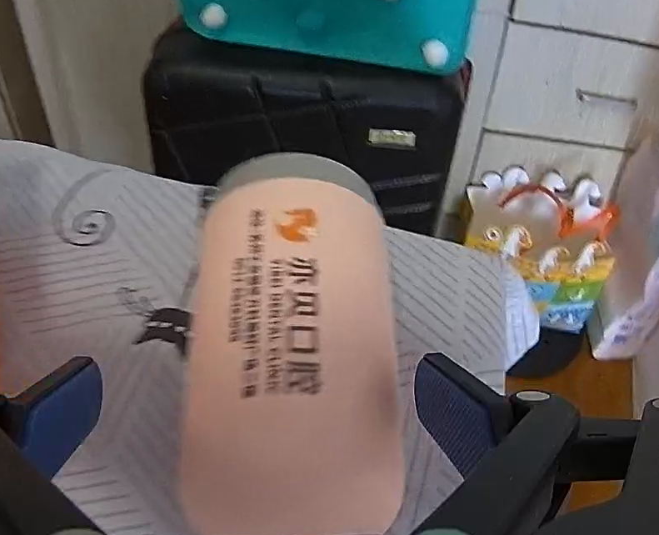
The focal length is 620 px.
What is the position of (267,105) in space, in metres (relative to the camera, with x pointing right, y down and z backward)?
(-0.062, -0.166, -0.621)

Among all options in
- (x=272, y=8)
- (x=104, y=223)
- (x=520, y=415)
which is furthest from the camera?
(x=272, y=8)

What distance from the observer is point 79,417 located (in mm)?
117

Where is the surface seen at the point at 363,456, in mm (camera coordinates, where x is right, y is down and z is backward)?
(8, 44, -140)

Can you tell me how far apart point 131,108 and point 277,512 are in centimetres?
89.5

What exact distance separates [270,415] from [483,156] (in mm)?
859

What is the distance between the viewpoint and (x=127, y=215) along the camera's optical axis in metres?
0.251

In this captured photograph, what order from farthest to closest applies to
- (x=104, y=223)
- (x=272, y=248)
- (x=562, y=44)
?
1. (x=562, y=44)
2. (x=104, y=223)
3. (x=272, y=248)

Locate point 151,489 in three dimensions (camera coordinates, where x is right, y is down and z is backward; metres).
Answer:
(-0.054, 0.071, -0.181)

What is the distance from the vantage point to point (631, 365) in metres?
1.040

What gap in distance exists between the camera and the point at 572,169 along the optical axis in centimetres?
93.7

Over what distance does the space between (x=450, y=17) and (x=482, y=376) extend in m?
0.436

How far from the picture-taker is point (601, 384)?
1035 mm

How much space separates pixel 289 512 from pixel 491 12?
0.754 meters

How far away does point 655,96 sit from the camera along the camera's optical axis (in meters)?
0.809

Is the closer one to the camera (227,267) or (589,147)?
(227,267)

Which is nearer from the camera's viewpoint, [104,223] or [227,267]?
[227,267]

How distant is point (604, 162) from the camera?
91.7 cm

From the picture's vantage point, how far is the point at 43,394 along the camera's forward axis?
10.5cm

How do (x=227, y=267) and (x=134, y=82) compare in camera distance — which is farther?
(x=134, y=82)

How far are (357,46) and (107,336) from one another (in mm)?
465

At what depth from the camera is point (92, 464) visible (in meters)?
0.183

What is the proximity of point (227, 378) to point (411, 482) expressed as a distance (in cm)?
7.6
